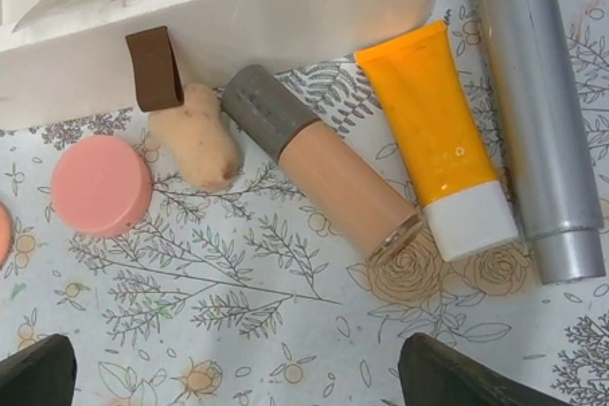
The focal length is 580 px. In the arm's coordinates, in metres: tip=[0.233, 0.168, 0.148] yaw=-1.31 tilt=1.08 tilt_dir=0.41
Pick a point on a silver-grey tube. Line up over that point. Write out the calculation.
Silver-grey tube: pixel (529, 124)
Spot straight below the gripper: (317, 365)
Offset right in the image ≈ 0.099 m
Offset up in the image ≈ 0.101 m
Image right, in the arm's axes = (cos(yaw), sin(yaw)) = (cos(-1.31), sin(-1.31)) = (0.258, -0.966)
Image up, in the arm's axes = (-sin(yaw), cos(yaw)) = (0.966, 0.258)
Move = offset right × image right + offset up × image up = 0.099 × (0.258, -0.966) + 0.101 × (0.966, 0.258) = (0.123, -0.070) m
New position = tip + move = (0.233, 0.168) + (0.123, -0.070) = (0.356, 0.098) m
Length of the move = √(0.123² + (-0.070)²) = 0.142 m
Lined up before the move (within 0.02 m)? 0.142 ≥ 0.02, so no
